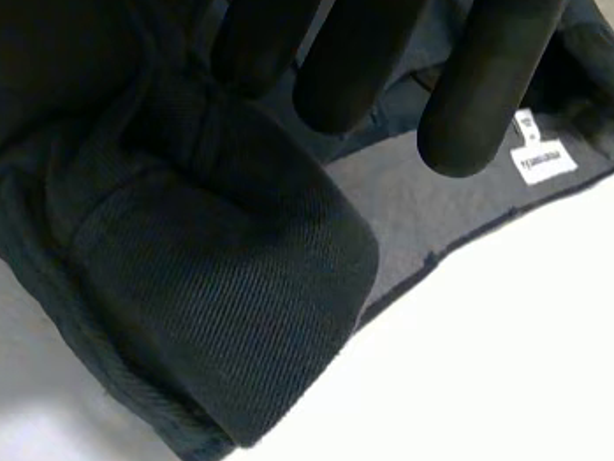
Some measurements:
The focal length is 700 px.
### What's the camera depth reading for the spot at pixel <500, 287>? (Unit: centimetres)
Roughly 25.9 cm.

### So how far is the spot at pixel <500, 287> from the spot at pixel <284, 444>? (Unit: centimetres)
Roughly 12.9 cm.

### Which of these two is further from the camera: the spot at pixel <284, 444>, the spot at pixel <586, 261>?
The spot at pixel <586, 261>.

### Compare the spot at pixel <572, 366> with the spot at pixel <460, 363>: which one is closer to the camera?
The spot at pixel <460, 363>.

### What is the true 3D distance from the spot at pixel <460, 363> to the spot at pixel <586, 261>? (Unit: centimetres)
Roughly 14.1 cm.

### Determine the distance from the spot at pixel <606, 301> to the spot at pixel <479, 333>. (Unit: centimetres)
Roughly 11.8 cm.

